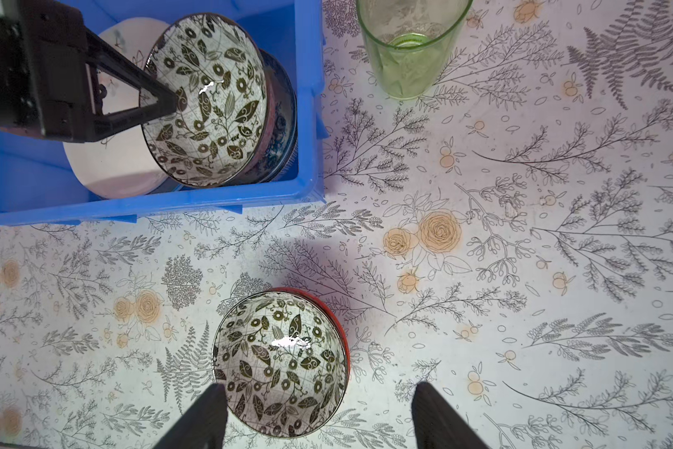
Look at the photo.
**Question:** What is the separation between the fingertips and the green tumbler at (408, 52)? A rough figure will do. Spell it out.
**Answer:** twenty-two centimetres

**Question:** Which way and how far, horizontally and vertically, to line the fingers up with the top bowl at (211, 98)? A rough figure will do. Spell it out.
**Answer:** ten centimetres left and eight centimetres up

**Question:** Compute the distance along the gripper's forward axis from the finger tips to the top bowl at (211, 98). A rough figure will do. Spell it out.
**Answer:** twenty-two centimetres

